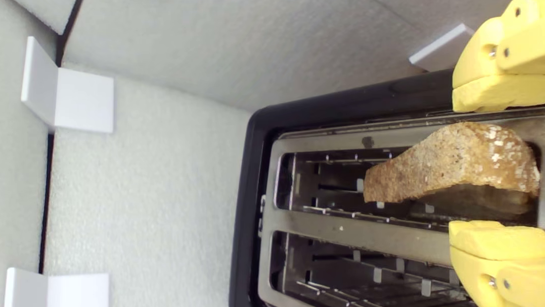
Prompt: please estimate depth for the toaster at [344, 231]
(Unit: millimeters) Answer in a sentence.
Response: Seen from the camera, the toaster at [344, 231] lies at a depth of 290 millimeters.

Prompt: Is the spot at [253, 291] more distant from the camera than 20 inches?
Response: no

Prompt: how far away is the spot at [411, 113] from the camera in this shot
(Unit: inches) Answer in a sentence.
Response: In this image, the depth of the spot at [411, 113] is roughly 10.7 inches.

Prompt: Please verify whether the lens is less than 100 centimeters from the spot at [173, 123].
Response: yes

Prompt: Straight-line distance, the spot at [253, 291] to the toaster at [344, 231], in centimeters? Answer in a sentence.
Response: The spot at [253, 291] and the toaster at [344, 231] are 12.3 centimeters apart.

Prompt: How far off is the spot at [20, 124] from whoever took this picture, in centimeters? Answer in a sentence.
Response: The spot at [20, 124] sits 35.0 centimeters from the camera.

